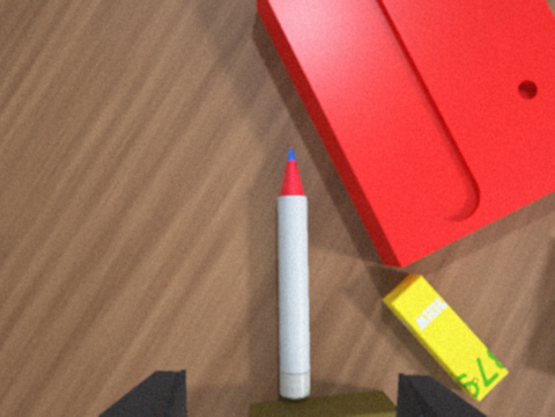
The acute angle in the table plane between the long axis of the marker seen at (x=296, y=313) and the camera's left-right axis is 89°.
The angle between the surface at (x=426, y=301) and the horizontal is 0°.
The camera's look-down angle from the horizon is 84°.
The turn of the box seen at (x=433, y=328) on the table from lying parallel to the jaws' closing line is 47°.
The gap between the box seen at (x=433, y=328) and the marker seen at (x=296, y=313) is 0.040 metres.
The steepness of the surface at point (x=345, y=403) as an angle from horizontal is 90°.
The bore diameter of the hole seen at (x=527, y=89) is 0.010 metres.
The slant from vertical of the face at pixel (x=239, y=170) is 90°.
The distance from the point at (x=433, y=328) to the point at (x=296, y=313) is 0.068 metres.
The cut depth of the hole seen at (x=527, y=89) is 0.006 metres.
